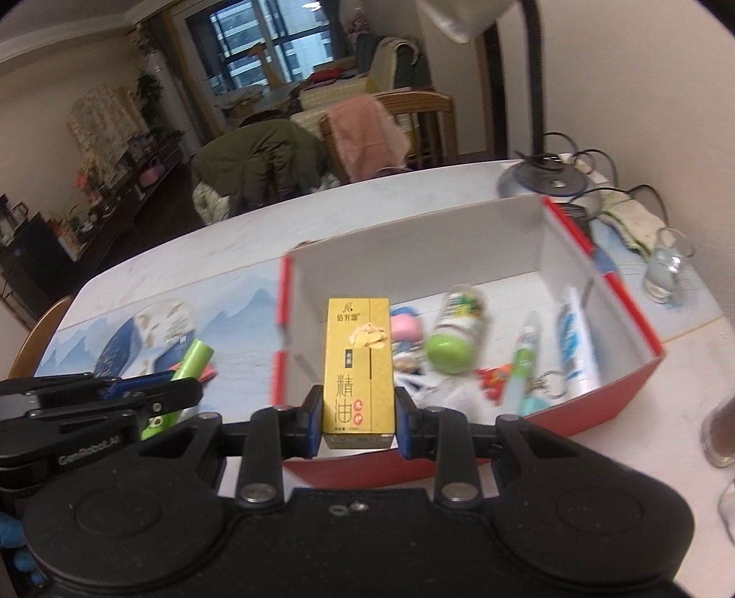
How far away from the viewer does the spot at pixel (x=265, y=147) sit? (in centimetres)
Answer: 115.7 cm.
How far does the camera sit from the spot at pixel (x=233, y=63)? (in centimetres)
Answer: 361.2 cm.
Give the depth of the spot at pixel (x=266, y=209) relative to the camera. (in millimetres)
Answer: 650 mm.
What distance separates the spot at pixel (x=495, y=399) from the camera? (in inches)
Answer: 11.5 in.
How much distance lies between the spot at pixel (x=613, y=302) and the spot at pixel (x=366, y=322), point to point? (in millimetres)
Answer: 217 mm.
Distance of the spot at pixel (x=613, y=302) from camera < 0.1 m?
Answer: No.
